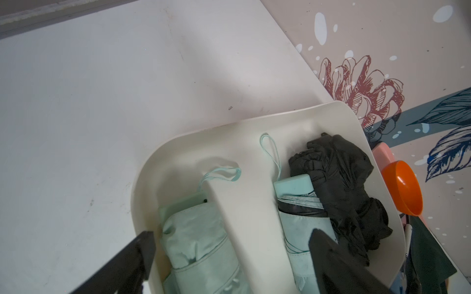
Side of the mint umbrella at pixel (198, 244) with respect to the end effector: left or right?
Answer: left
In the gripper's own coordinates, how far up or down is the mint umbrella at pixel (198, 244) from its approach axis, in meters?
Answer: down: 0.05 m
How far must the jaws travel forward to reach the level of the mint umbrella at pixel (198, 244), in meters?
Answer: about 0.03 m
